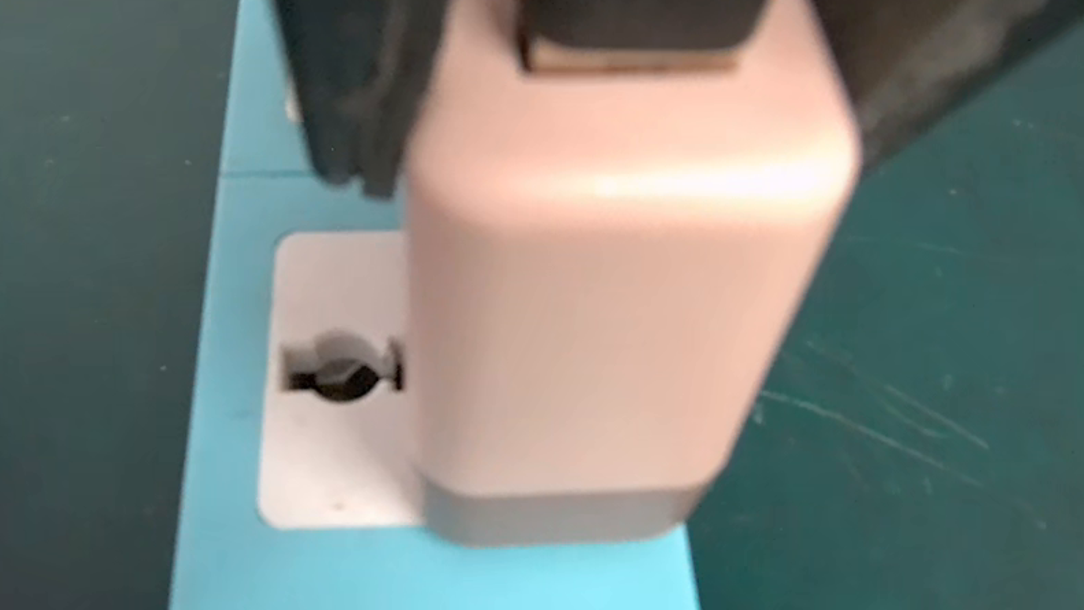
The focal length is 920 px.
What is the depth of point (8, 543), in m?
0.114
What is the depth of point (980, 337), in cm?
12.8
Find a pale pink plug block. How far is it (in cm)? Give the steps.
Location: (622, 204)
Endpoints: (406, 181), (809, 280)
Size in the image = sqrt((809 - 406)^2 + (280 - 181)^2) = 415 px
Real size ≈ 2.8 cm
Distance = focal length * real size / size in the image = 920 * 2.8 / 415 = 6.2 cm
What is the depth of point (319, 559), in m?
0.084
